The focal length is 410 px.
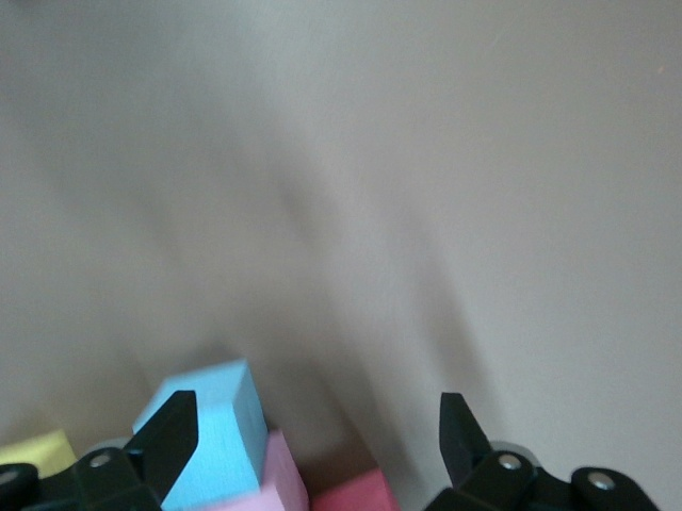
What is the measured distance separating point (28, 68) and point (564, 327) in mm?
402

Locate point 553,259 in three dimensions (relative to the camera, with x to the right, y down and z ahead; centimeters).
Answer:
(15.4, -0.1, 30.2)

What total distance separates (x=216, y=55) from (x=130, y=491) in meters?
0.250

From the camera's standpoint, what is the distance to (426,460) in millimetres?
321

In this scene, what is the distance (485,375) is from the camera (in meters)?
0.313

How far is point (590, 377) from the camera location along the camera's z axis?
1.055 ft

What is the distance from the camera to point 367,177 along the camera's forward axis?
0.280 meters

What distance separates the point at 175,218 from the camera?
273mm

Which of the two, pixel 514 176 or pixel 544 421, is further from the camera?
pixel 544 421

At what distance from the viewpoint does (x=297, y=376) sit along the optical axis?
30.0cm

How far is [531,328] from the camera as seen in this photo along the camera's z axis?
1.017 ft

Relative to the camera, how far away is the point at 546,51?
27.7 centimetres

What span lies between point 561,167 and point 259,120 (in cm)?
21.2

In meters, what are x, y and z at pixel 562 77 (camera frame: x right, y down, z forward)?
(0.149, -0.126, 0.281)

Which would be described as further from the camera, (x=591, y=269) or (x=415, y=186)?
(x=591, y=269)

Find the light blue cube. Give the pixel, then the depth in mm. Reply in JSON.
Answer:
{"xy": [209, 431], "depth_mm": 230}

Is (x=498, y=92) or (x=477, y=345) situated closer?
(x=498, y=92)

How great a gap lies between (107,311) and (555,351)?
1.076ft
